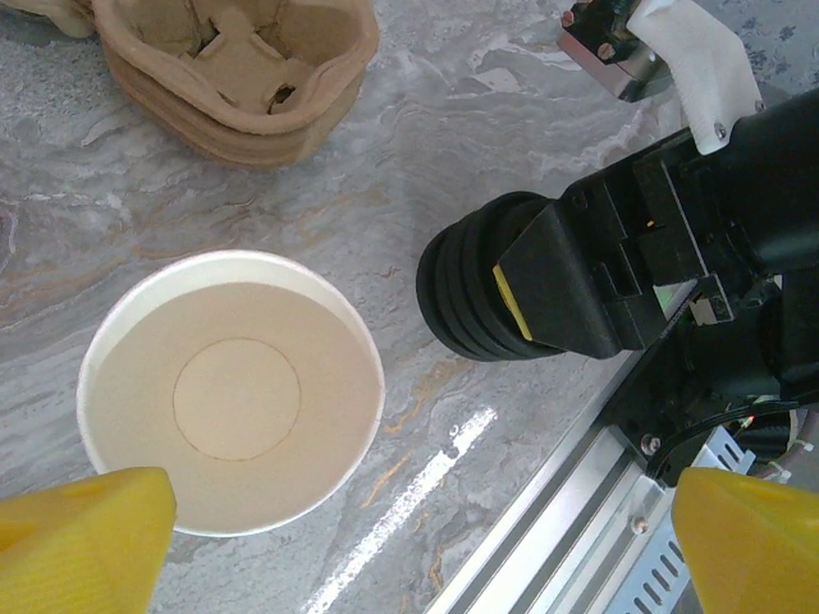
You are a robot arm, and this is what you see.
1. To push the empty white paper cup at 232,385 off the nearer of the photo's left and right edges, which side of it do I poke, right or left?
right
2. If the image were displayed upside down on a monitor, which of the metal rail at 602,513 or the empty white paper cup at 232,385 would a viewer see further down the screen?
the empty white paper cup
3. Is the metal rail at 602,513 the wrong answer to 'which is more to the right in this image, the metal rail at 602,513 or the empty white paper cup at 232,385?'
no
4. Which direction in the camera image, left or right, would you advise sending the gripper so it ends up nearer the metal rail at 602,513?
right
